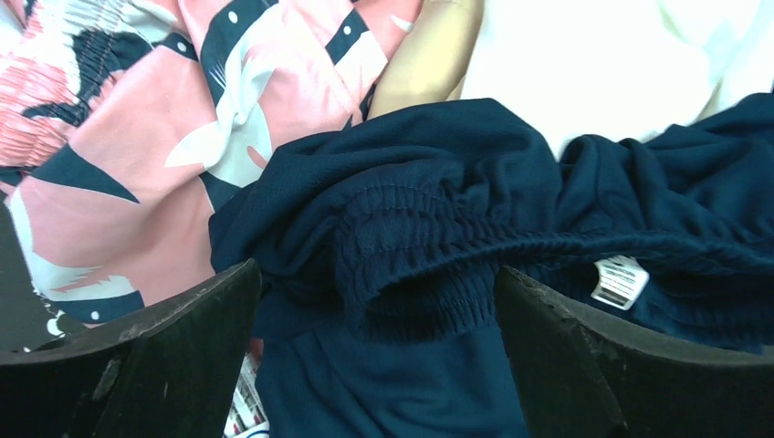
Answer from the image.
**Question:** answer left or right: which way must the white cloth at (613, 68) move to be horizontally centred in the image? Format: JSON
**Answer:** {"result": "left"}

**Question:** Left or right: which way does the white cloth at (613, 68) travel to reach the pink patterned garment at (160, 90) in this shot? Format: JSON
**Answer:** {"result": "left"}

